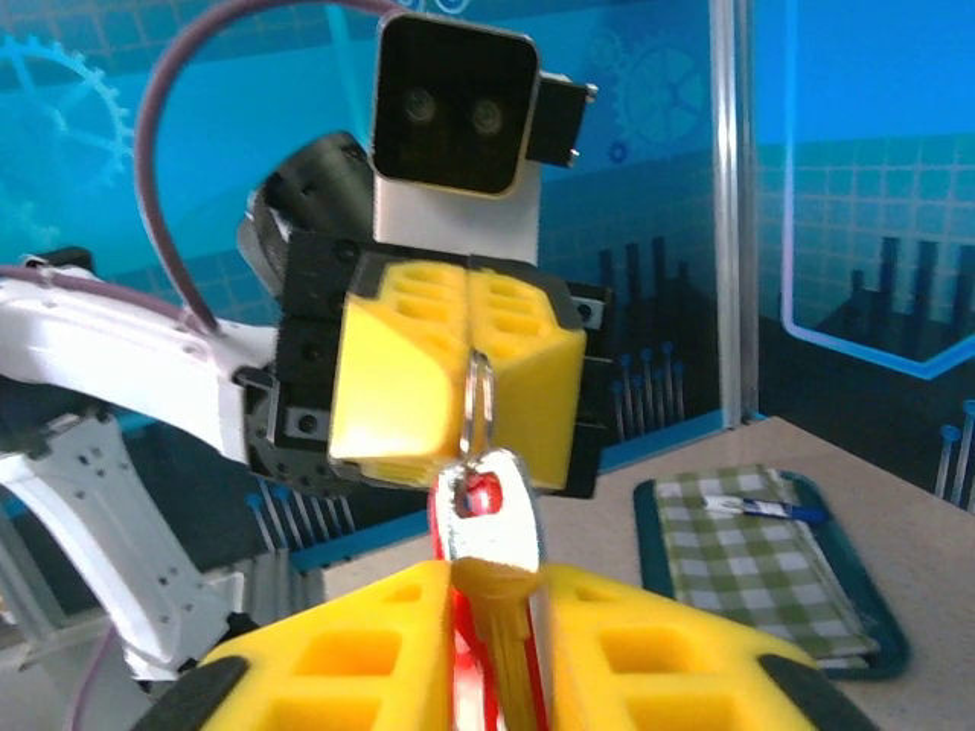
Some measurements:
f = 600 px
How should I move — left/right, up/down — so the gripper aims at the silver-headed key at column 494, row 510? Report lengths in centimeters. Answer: left by 0.1 centimetres and up by 1.4 centimetres
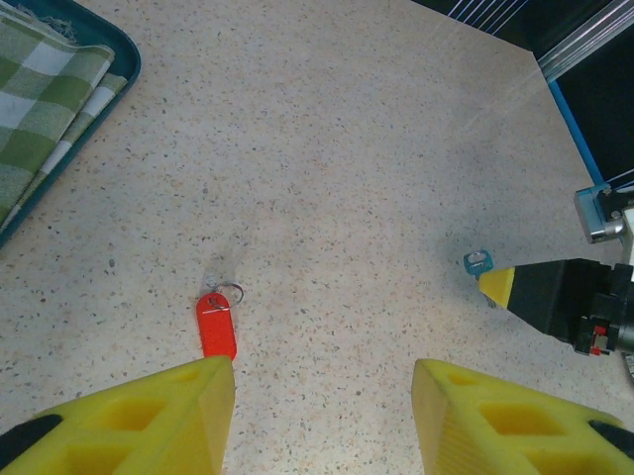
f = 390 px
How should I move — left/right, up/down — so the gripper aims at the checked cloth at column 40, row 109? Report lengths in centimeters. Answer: left by 18.2 centimetres and up by 3.5 centimetres
